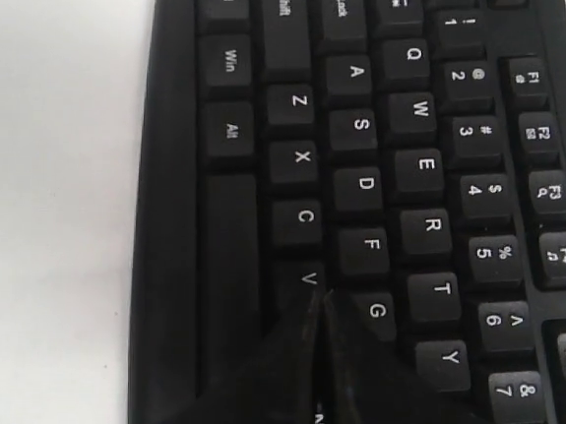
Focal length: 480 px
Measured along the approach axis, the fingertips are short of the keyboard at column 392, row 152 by 2 inches.
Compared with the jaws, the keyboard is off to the right.
